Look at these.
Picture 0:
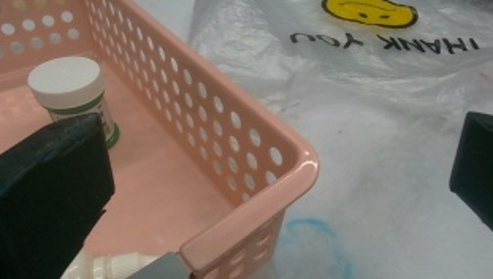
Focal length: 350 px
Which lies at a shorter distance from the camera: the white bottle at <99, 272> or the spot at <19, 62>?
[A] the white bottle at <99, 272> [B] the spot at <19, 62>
A
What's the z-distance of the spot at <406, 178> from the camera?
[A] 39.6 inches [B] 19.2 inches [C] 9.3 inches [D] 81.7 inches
C
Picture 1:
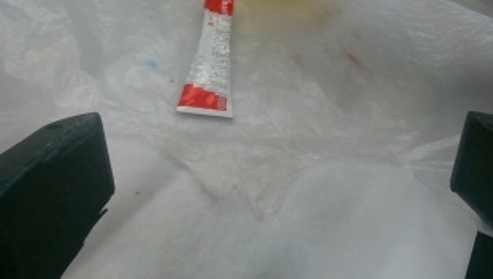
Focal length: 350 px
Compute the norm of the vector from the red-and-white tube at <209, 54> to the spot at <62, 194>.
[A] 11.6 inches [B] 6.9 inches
B
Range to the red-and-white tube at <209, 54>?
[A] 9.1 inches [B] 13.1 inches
A
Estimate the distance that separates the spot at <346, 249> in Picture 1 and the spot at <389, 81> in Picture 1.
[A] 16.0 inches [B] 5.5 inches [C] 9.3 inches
B
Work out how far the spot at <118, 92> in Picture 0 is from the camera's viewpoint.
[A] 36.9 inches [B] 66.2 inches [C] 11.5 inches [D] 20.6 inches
C
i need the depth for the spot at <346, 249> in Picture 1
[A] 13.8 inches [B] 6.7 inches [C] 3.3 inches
B
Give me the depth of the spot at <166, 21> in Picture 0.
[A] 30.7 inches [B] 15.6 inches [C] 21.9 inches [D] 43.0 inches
B
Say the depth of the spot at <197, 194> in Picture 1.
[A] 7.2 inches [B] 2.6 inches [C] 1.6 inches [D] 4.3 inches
A
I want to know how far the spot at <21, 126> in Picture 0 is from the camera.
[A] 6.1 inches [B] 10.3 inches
B
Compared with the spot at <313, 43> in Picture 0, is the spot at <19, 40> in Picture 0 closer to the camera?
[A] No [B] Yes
B
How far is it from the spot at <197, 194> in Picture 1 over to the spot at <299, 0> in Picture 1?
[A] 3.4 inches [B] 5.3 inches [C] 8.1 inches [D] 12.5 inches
C
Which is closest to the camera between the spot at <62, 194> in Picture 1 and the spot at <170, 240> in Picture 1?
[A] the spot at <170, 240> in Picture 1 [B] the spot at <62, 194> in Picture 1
B
